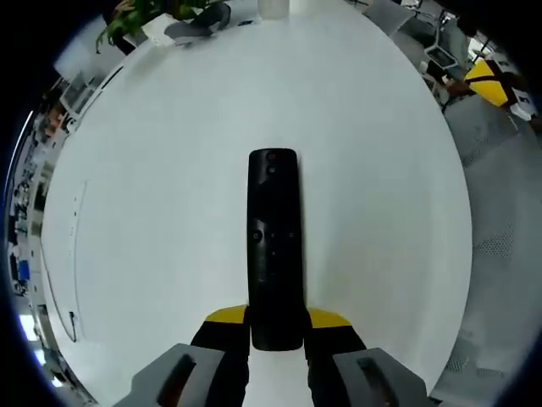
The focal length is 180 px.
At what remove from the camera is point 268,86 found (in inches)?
6.41

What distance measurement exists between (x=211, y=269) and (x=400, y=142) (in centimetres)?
21.5

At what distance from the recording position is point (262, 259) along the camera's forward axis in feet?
0.37

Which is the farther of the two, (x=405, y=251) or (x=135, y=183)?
(x=135, y=183)

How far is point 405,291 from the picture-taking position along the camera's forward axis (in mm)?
118

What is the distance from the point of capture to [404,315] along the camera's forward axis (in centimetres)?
11.3

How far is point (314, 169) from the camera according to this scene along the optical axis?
0.14m

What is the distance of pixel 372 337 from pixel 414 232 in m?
0.10

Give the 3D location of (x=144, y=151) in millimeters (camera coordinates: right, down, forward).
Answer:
(-163, -81, 158)

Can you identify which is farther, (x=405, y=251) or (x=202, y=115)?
(x=202, y=115)

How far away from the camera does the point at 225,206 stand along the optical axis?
0.455 ft

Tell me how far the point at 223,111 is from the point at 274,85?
2.60 inches

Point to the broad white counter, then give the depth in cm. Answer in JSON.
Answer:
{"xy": [152, 170], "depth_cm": 15.1}

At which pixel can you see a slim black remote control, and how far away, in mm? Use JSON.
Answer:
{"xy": [273, 246], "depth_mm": 115}

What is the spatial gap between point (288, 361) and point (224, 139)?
20.4 centimetres

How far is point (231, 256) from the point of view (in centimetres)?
13.1

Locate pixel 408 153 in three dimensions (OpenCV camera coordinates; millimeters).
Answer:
(131, -66, 140)

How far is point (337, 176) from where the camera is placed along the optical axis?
0.14 metres
